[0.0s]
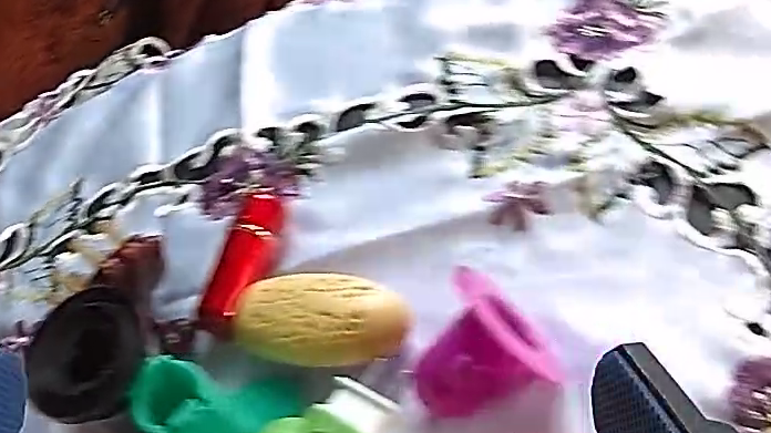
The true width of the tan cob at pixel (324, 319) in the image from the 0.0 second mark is 0.039 meters.
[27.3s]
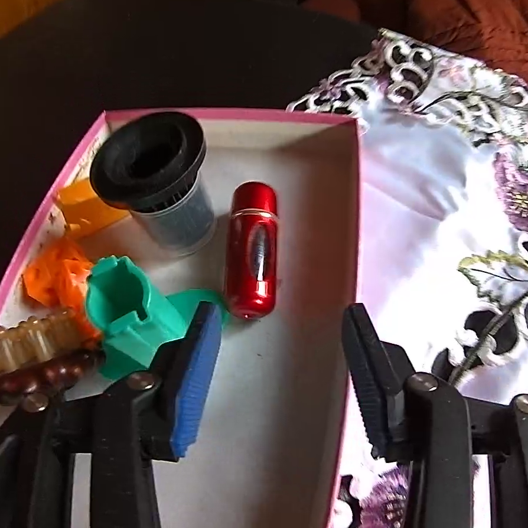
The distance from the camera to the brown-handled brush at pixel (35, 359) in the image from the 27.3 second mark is 0.115 meters.
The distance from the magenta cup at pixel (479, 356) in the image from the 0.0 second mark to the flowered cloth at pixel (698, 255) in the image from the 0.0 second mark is 0.104 meters.
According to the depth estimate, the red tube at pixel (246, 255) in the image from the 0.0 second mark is 0.303 meters from the camera.
